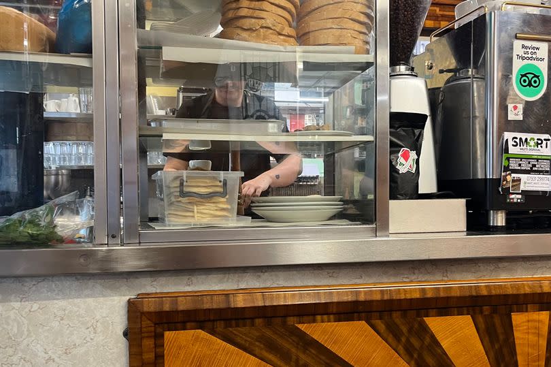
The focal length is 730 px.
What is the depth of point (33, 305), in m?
1.71
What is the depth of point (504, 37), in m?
1.95
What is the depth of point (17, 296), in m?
1.71
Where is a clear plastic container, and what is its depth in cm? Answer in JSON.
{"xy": [197, 196], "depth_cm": 184.6}
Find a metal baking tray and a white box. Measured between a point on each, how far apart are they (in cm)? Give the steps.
Metal baking tray: pixel (215, 126), depth ~ 188.8 cm
White box: pixel (428, 216), depth ~ 190.7 cm
Gap across the image ~ 60.3 cm
Depth gap = 190.7 - 188.8 = 1.9 cm
Straight-line distance = sqrt(gap across the image**2 + depth gap**2) = sqrt(60.3**2 + 1.9**2) = 60.3 cm
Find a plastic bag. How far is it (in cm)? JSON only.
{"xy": [405, 154], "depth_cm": 197.5}
